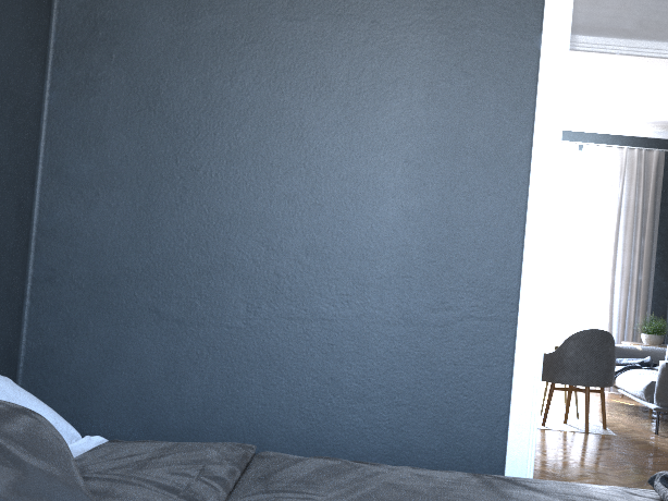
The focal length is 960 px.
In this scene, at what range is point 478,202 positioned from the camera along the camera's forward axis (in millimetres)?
3430

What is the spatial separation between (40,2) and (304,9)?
914 mm

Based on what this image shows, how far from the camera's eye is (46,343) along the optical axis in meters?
3.55

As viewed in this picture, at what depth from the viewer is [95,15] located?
141 inches

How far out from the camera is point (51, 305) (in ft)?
11.6

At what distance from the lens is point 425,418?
3420 mm

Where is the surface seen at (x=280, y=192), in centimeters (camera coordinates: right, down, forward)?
(-19, -21, 349)

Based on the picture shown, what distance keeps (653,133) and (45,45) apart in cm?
873

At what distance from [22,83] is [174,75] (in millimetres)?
512

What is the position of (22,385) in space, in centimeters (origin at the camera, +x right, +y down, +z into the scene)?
(-111, 48, 355)

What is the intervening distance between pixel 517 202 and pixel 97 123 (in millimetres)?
1535

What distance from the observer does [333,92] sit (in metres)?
3.49

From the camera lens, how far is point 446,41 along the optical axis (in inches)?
136

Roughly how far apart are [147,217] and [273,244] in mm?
464

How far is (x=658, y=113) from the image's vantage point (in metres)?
9.75

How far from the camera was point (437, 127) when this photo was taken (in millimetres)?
3450

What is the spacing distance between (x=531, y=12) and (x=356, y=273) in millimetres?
1131

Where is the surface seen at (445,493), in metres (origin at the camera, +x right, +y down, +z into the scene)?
(0.23, 0.51, 1.98)
